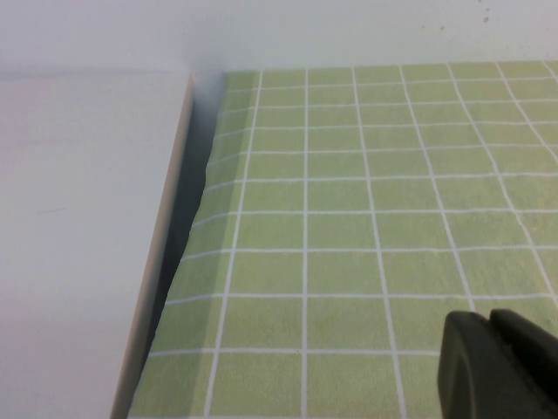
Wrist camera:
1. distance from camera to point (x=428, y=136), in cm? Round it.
45 cm
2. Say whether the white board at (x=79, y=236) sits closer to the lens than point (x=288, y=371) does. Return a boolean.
False
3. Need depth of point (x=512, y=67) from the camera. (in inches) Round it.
22 in
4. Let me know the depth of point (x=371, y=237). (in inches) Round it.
14 in
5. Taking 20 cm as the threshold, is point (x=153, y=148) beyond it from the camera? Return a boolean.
True
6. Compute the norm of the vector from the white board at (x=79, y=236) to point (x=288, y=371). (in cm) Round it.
19 cm
